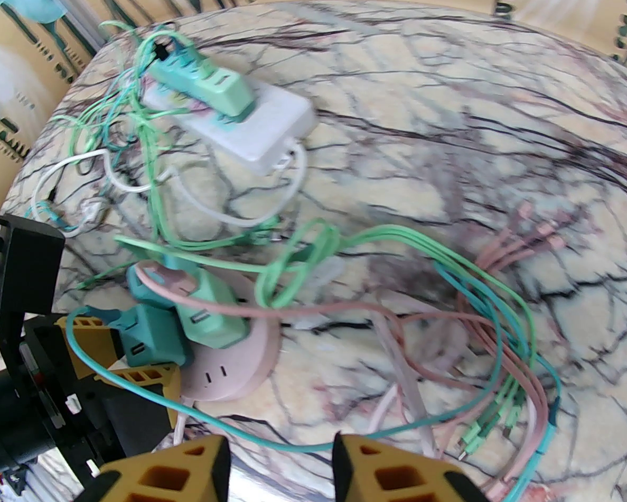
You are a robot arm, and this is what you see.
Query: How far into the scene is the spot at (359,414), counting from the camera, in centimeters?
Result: 22 cm
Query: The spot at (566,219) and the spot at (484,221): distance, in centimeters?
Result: 8 cm
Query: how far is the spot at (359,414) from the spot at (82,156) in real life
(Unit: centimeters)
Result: 43 cm
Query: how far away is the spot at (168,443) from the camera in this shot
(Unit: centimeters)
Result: 24 cm
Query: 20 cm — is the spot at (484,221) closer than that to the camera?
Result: Nope
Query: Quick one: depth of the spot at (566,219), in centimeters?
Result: 23 cm
